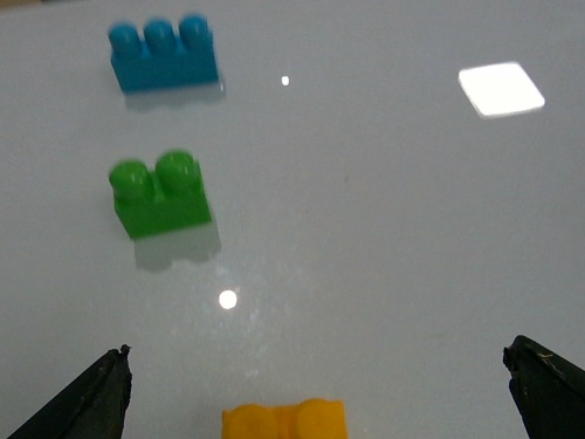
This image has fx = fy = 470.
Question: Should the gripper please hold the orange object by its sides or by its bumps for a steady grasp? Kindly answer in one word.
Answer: Sides

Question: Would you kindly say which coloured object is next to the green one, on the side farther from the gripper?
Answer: The blue block

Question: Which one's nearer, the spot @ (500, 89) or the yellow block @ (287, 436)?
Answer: yellow block

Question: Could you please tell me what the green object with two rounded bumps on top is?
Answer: A toy building block

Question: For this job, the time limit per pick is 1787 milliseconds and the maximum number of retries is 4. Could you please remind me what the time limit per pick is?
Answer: The time limit per pick is 1787 milliseconds.

